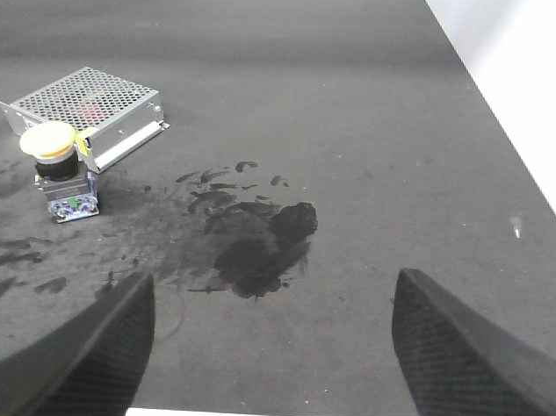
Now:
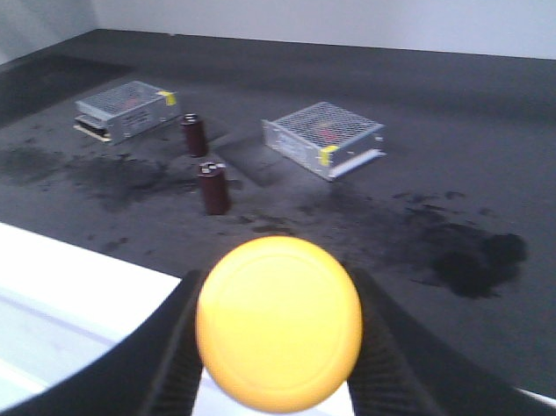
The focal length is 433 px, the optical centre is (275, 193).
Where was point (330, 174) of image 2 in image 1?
[98, 163]
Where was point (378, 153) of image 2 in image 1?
[160, 125]
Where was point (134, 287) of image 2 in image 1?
out of view
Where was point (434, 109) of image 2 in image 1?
[228, 61]
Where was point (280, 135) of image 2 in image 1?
[26, 120]
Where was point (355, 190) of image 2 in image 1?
[130, 180]
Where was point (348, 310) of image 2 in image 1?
moved
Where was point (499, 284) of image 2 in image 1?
[287, 271]
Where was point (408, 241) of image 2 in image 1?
[190, 237]
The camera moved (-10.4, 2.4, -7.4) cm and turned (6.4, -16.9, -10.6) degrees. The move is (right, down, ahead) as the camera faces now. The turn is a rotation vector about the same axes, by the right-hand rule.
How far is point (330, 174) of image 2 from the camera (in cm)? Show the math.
In image 1: (98, 163)
Lens distortion: small
Corrected for the turn = (98, 163) rotated by (-6.4, 16.9, 10.6) degrees = (238, 193)
Parallax in x = 238 - 330 = -92 px
Pixels from centre = 238 - 275 = -37 px
Depth = (focal length × move right - pixels from centre × move ahead) / parallax = (433 × (-10.4) - (-37) × (-7.4)) / (-92) = (-4503.2 - 273.8) / (-92) = -4777 / (-92) = 51.9 cm
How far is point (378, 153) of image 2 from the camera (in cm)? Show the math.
In image 1: (160, 125)
Lens distortion: small
Corrected for the turn = (160, 125) rotated by (-6.4, 16.9, 10.6) degrees = (300, 168)
Parallax in x = 300 - 378 = -78 px
Pixels from centre = 300 - 275 = 25 px
Depth = (focal length × move right - pixels from centre × move ahead) / parallax = (433 × (-10.4) - 25 × (-7.4)) / (-78) = (-4503.2 - (-185)) / (-78) = -4318.2 / (-78) = 55.4 cm
